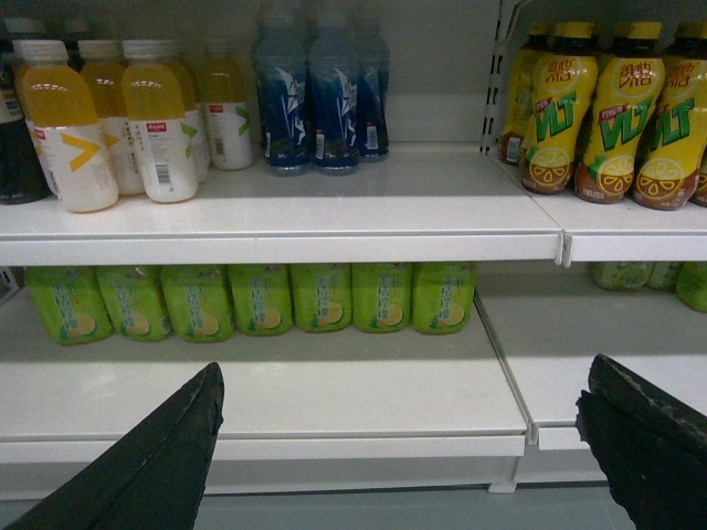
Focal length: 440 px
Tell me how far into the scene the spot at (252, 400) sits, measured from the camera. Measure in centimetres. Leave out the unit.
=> 62.9
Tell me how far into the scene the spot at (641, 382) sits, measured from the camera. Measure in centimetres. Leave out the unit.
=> 8.7
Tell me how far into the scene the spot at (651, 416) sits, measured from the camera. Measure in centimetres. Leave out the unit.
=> 8.0
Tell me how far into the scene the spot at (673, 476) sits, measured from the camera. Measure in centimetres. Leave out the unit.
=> 7.4
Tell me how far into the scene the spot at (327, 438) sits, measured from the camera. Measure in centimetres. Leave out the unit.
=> 58.7
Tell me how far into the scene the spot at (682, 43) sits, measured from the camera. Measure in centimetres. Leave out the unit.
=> 50.9
